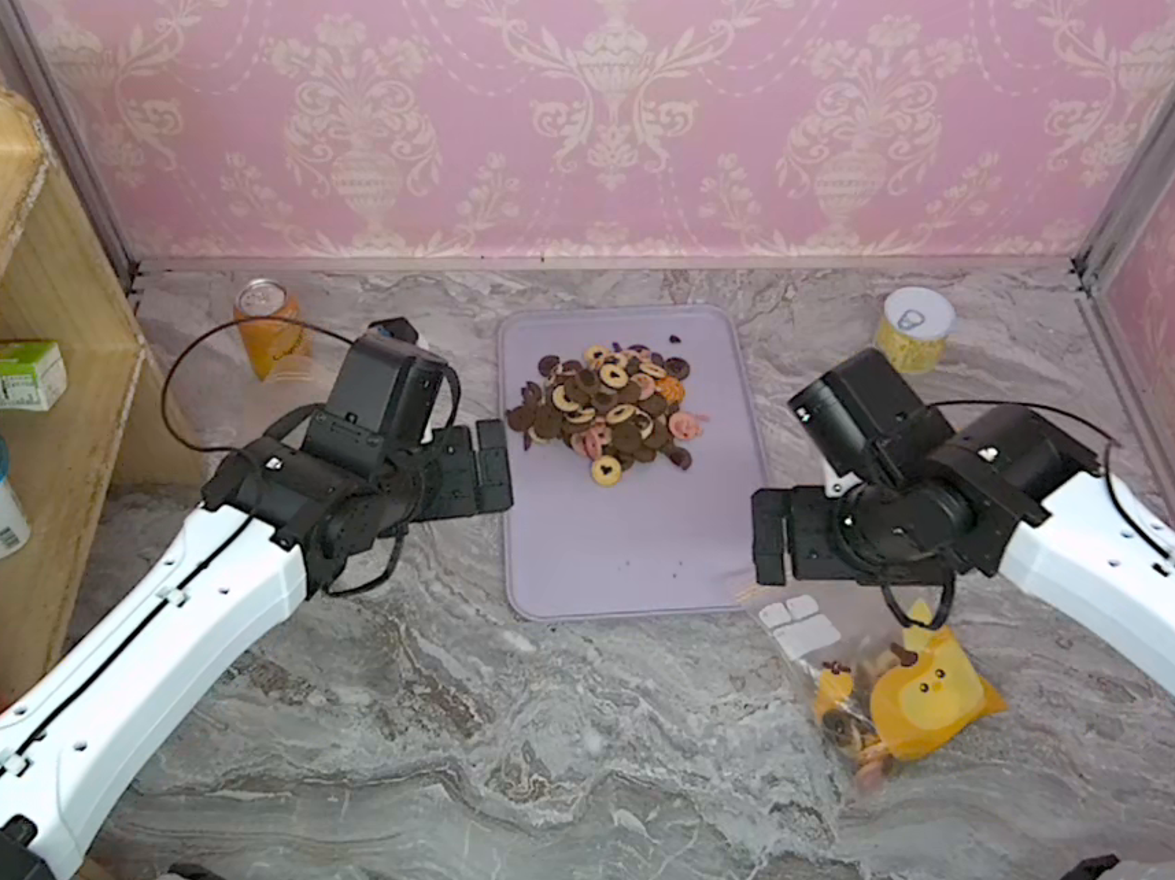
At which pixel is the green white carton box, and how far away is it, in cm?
(22, 376), 79.4 cm
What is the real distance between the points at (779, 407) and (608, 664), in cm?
34.6
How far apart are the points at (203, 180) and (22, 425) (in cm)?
44.0
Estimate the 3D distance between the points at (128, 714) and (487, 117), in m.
0.780
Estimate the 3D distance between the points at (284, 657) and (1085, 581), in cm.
68.1
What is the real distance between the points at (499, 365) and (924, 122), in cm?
53.2
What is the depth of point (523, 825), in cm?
83.2
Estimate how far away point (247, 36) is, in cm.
102.9
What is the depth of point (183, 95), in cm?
108.2
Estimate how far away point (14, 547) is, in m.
0.741
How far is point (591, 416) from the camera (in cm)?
105.8
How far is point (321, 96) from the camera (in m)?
1.084
